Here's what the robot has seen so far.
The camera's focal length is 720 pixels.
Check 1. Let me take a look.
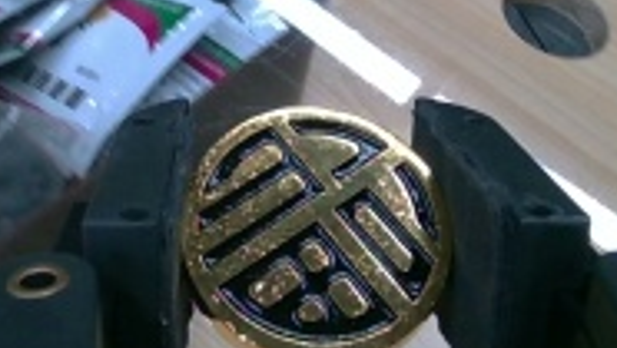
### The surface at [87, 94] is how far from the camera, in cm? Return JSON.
{"estimate_cm": 22.2}

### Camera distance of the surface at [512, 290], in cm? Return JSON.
{"estimate_cm": 7.5}

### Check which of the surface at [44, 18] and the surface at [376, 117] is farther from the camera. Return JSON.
{"estimate": "surface at [376, 117]"}

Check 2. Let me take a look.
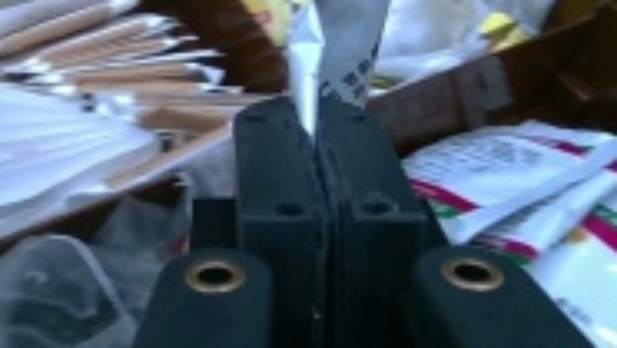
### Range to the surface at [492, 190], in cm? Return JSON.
{"estimate_cm": 23.4}

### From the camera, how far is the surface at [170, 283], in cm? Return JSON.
{"estimate_cm": 6.9}

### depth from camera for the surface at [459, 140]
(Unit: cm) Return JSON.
{"estimate_cm": 27.8}

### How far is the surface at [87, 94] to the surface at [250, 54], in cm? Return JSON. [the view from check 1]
{"estimate_cm": 5.5}

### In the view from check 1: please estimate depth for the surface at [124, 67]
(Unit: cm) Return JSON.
{"estimate_cm": 22.4}

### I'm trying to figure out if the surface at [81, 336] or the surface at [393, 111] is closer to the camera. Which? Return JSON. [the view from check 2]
{"estimate": "surface at [81, 336]"}

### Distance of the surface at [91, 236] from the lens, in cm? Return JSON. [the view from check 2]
{"estimate_cm": 20.1}

